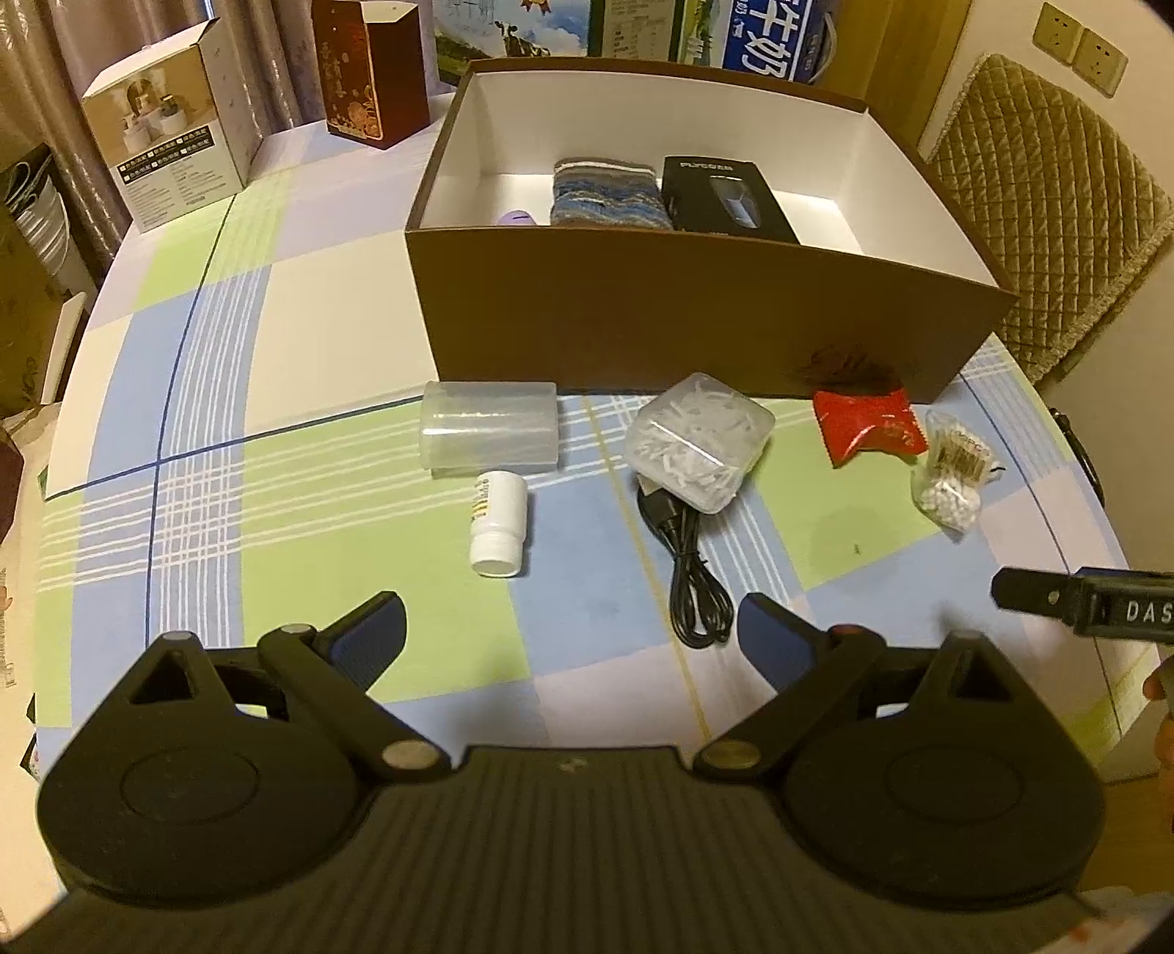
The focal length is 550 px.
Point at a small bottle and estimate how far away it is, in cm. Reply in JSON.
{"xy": [499, 505], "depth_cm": 26.0}
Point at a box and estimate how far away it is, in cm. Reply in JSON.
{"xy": [890, 289], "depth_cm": 23.9}
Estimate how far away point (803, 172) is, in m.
0.417
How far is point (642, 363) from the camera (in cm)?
30.0
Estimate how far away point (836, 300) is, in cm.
25.0
